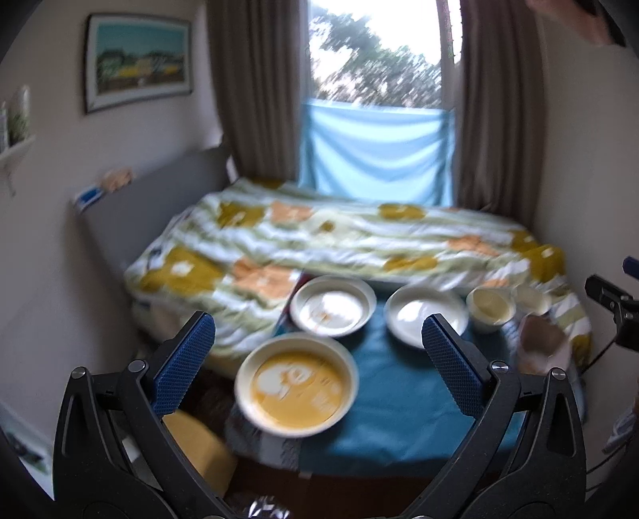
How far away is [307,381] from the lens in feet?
1.271

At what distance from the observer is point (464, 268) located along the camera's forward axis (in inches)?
32.82

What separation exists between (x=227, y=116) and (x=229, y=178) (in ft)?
1.419

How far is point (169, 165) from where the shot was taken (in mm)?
1066

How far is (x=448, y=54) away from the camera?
1.058m

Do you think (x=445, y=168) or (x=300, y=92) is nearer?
(x=300, y=92)

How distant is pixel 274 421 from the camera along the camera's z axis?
1.051 feet

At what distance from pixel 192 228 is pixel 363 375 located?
96.7 centimetres

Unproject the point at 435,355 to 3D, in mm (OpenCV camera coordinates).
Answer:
(53, 52, 97)

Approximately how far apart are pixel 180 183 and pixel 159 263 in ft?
1.811

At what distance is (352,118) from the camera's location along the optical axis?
1454mm

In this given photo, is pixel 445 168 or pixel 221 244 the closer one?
pixel 221 244

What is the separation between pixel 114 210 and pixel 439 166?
6.083ft

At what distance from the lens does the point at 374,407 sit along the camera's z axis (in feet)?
1.116

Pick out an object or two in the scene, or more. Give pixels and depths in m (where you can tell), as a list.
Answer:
- flowered quilt (340, 240): 1.128 m
- smaller white bowl (531, 300)
- yellow-centred plate (298, 385): 0.382 m
- blue cloth (376, 156): 1.548 m
- pink square bowl (543, 343)
- plain white plate (425, 315)

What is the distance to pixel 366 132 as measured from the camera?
4.868 feet

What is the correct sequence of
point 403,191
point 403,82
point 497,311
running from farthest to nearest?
1. point 403,191
2. point 403,82
3. point 497,311

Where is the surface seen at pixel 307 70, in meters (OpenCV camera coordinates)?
(-0.085, -1.131, 1.309)
